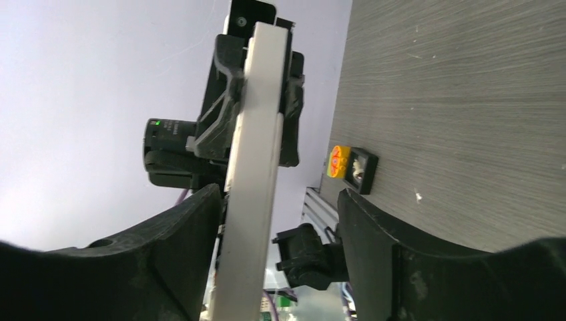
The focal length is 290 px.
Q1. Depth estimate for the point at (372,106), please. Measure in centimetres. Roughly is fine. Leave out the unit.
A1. 52

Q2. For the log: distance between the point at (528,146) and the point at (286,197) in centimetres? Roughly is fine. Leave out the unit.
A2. 58

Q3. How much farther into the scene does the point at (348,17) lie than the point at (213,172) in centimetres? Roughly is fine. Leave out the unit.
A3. 34

